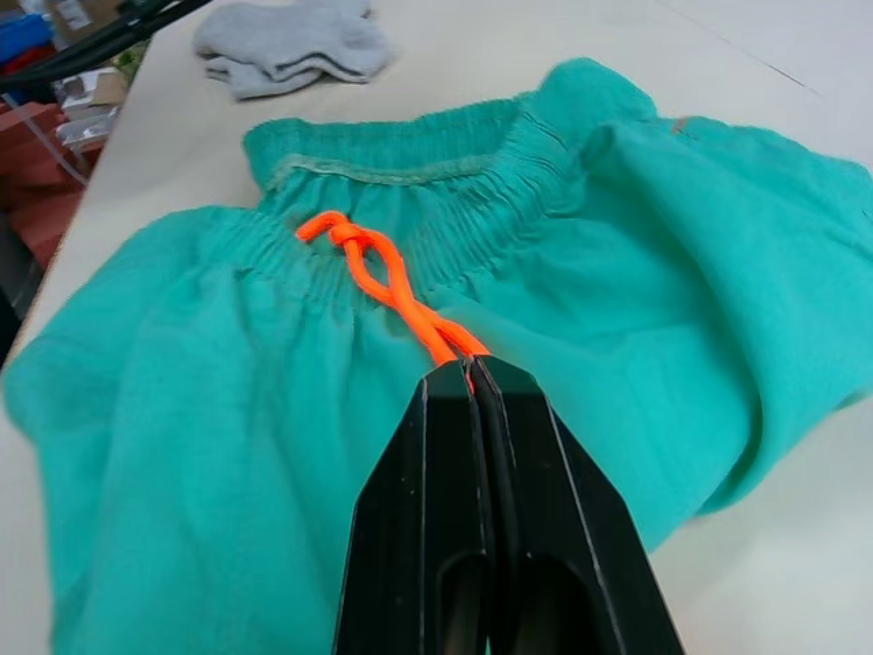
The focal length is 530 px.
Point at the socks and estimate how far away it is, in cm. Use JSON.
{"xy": [289, 45], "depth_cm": 36.3}
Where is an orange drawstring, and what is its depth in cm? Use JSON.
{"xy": [385, 285], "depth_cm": 18.5}
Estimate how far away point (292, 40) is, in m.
0.368
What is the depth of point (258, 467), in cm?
13.3
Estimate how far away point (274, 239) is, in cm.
19.3
